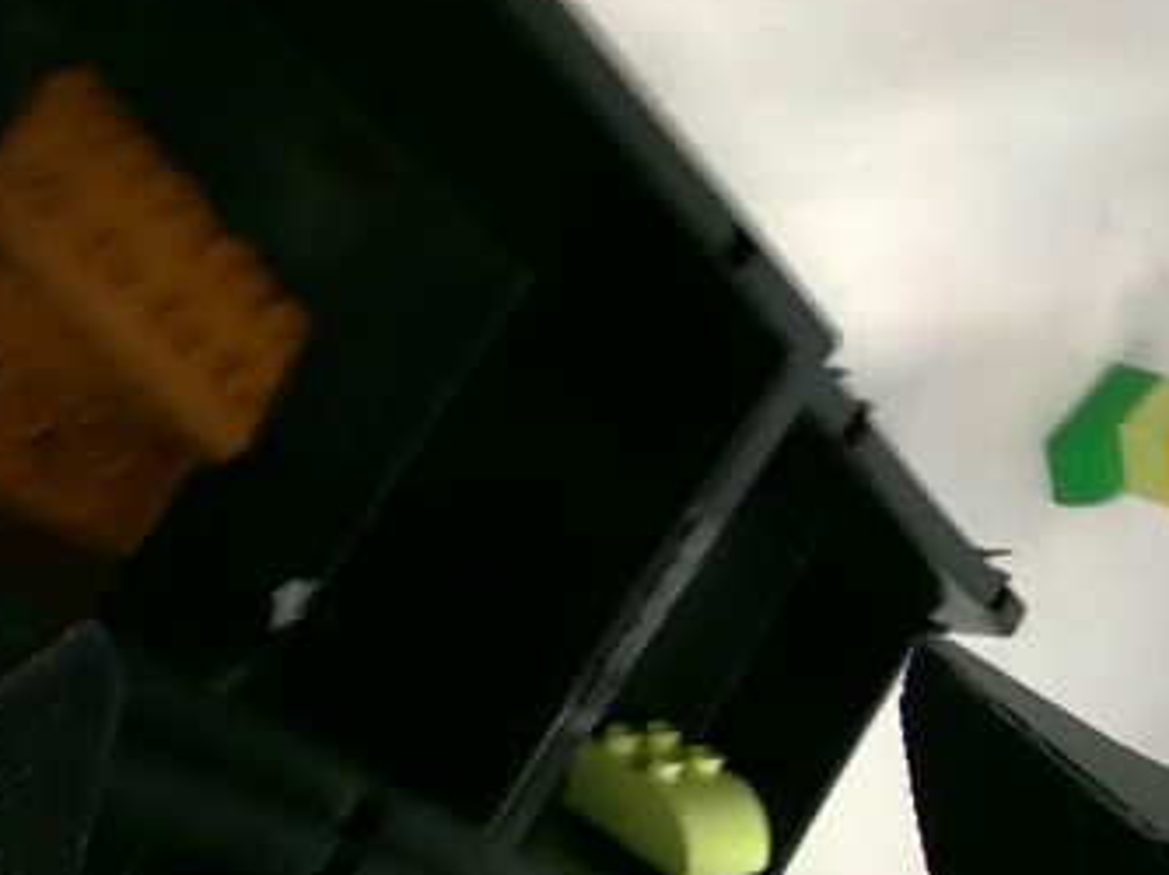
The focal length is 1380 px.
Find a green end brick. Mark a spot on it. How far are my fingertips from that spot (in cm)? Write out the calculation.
Where the fingertips would meet: pixel (504, 651), depth ≈ 14.9 cm
Green end brick: pixel (1079, 446), depth ≈ 48.5 cm
Ahead = object depth - fingertip depth = 48.5 - 14.9 = 33.6 cm
Right of the fingertips ≈ 19.1 cm
Down from the fingertips ≈ -3.3 cm
Distance = √(ahead² + right² + down²) = √(33.6² + 19.1² + (-3.3)²) = 38.8 cm
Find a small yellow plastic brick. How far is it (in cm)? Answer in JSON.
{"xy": [652, 792], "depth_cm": 34.8}
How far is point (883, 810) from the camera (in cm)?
49.8
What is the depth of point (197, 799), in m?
0.195
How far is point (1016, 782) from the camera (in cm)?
11.1
